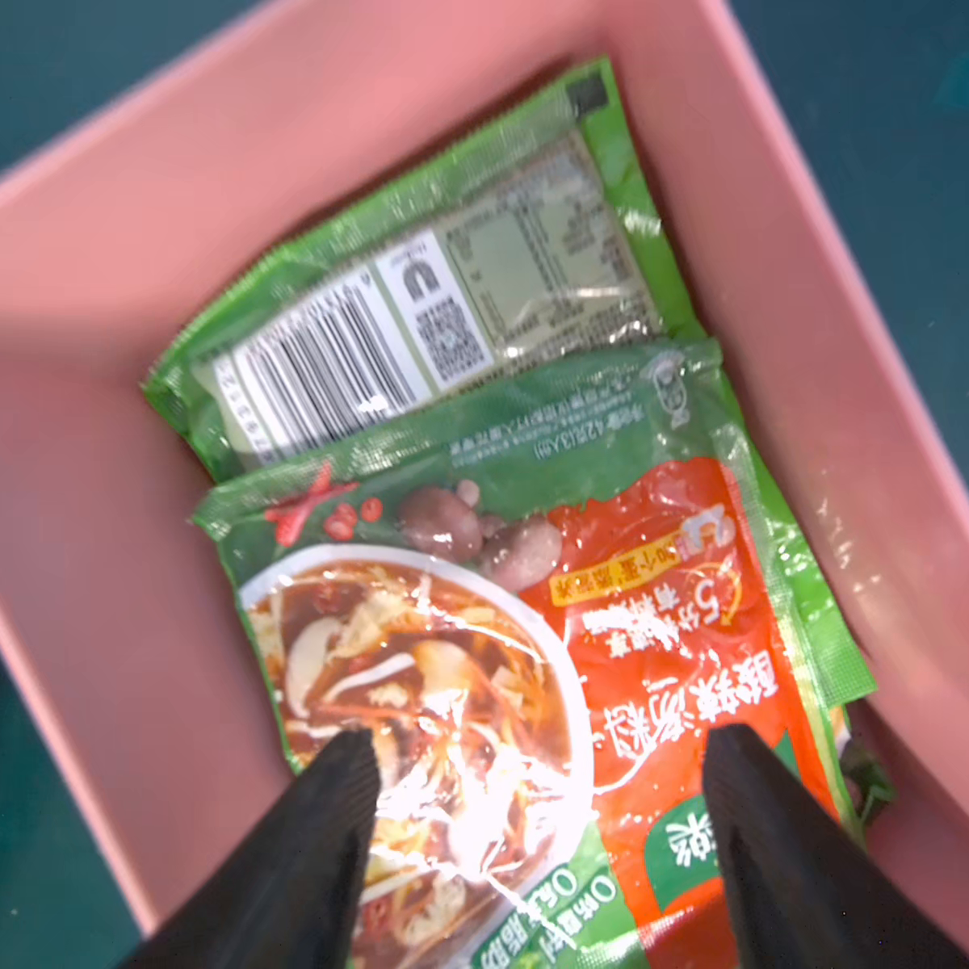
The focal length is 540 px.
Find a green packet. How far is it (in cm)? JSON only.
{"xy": [505, 260], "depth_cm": 13.2}
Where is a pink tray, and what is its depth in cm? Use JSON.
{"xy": [15, 314], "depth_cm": 11.4}
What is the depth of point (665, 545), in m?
0.129
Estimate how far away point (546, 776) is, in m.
0.129
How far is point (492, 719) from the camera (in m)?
0.129
